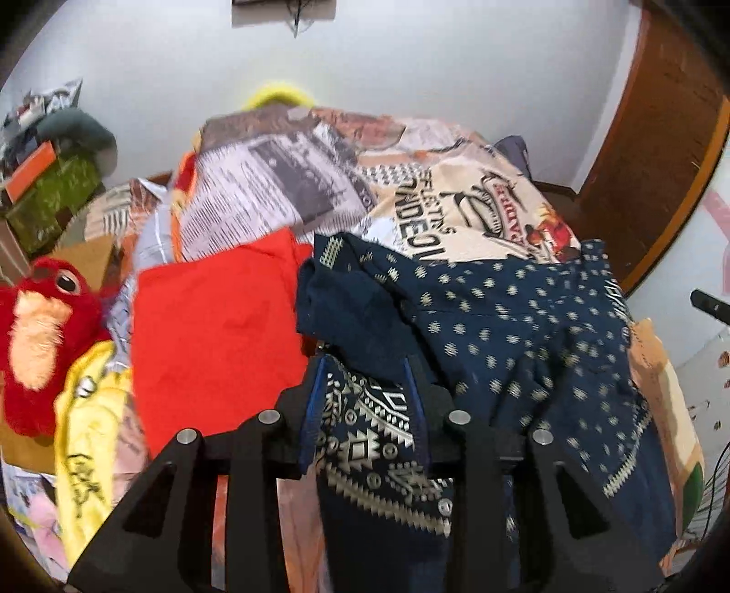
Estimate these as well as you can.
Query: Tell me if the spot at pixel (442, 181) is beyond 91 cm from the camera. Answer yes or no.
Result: No.
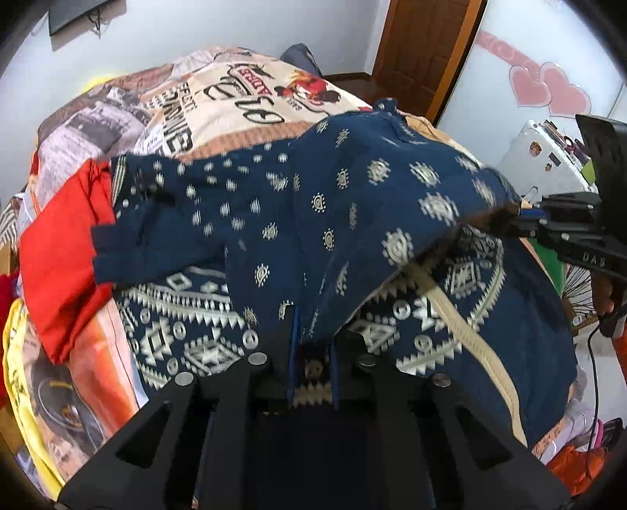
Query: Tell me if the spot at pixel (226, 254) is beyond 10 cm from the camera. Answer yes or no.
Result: Yes.
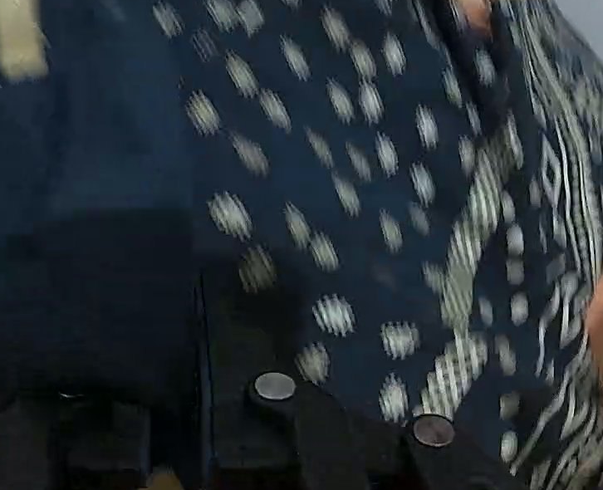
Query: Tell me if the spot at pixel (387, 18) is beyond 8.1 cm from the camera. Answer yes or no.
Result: Yes.
